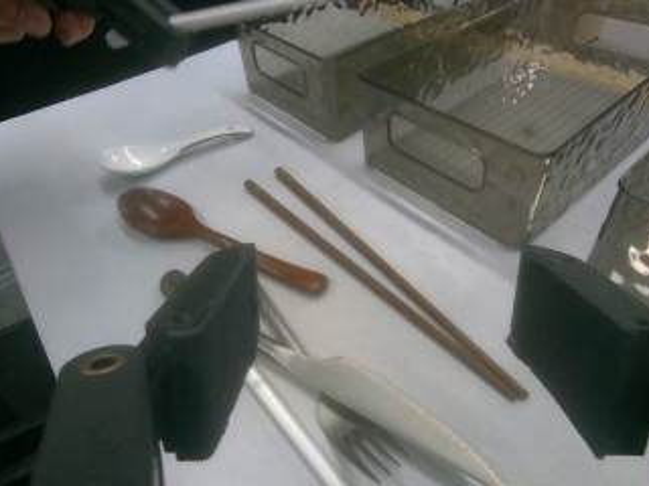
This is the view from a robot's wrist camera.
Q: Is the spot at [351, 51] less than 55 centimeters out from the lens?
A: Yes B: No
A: A
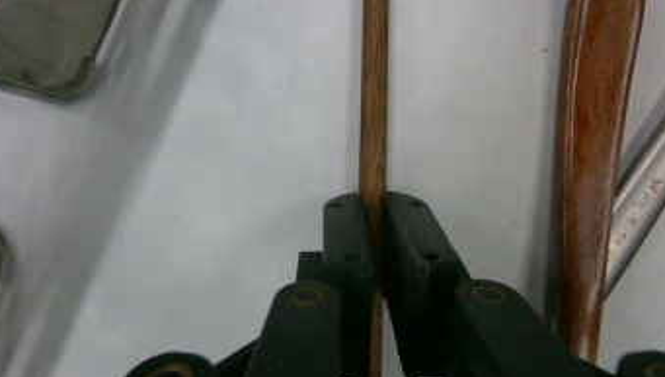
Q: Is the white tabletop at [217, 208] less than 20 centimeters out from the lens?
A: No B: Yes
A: B
